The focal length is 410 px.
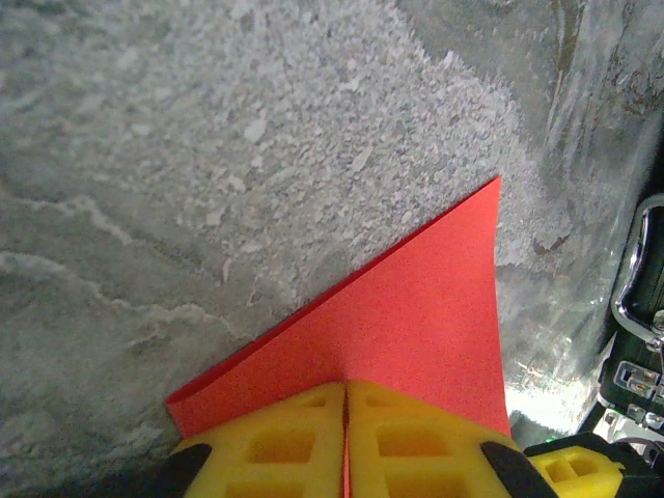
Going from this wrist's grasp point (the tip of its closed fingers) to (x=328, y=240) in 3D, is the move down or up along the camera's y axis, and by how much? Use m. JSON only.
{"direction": "up", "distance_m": 0.037}

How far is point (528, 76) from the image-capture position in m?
0.11

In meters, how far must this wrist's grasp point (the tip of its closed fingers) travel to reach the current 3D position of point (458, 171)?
0.06

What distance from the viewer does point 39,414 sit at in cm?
5.0

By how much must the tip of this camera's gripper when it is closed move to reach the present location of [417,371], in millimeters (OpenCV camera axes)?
(21, -1, 19)

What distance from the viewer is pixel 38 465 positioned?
5.2 centimetres

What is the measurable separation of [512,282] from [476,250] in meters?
0.04

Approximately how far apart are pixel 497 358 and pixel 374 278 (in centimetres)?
9.2

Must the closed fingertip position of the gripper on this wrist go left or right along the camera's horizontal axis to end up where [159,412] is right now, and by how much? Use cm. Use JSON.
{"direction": "left", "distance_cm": 2.8}

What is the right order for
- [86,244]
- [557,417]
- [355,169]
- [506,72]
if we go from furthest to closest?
[557,417], [506,72], [355,169], [86,244]

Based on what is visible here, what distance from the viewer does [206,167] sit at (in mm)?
55

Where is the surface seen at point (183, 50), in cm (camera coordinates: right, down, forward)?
(-1.8, -2.4, 4.8)

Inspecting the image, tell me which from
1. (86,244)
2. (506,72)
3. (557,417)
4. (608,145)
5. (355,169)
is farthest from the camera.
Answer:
(557,417)

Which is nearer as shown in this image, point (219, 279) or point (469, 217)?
point (219, 279)

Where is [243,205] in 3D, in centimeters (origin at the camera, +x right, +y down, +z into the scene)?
(-1.4, -0.6, 6.0)

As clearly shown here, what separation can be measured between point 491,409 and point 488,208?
0.09 metres

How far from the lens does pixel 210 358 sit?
2.56 inches

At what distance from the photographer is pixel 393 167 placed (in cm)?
8.1

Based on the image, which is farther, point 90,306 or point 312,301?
point 312,301

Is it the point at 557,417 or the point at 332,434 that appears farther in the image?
the point at 557,417

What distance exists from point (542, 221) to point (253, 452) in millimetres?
127

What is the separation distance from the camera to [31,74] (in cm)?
4.0

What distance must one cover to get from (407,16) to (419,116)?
1.8cm

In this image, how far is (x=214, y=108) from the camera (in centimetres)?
5.3

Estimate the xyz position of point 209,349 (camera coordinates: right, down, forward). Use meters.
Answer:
(-0.020, 0.016, 0.064)

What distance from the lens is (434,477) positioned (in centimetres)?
5.8

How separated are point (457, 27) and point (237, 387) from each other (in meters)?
0.08
